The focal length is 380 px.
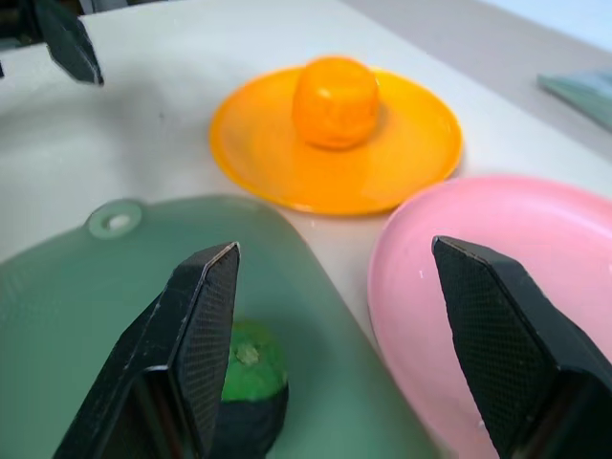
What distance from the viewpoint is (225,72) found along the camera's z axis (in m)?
0.411

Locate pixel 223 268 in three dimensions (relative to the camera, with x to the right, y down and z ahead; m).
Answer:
(-0.018, 0.009, 0.088)

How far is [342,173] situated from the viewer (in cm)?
28.9

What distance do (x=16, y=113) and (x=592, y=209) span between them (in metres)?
0.495

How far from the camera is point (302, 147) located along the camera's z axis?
31.2cm

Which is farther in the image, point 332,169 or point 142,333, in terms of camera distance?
point 332,169

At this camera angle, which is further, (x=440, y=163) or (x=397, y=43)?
(x=397, y=43)

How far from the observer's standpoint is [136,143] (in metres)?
0.329

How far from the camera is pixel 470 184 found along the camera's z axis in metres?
0.263

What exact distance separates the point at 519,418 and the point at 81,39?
21.5cm

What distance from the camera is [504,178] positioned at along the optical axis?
26.4 cm

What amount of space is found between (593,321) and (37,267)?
0.332 m

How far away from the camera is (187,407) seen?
0.205ft

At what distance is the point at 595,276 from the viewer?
0.221 meters

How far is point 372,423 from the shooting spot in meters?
0.175

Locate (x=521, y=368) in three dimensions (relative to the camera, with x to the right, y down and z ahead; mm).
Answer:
(38, 24, 64)

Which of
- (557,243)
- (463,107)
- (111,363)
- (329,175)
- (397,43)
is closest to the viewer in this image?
(111,363)

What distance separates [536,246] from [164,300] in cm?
24.1

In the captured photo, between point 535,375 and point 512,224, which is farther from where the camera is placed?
point 512,224

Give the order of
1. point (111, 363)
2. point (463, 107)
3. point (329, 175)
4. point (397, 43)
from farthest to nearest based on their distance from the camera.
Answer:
1. point (397, 43)
2. point (463, 107)
3. point (329, 175)
4. point (111, 363)

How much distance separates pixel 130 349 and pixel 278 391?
0.306 feet

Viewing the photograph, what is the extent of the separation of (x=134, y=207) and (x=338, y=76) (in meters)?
0.180

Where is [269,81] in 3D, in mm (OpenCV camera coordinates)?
(-32, -145, 372)
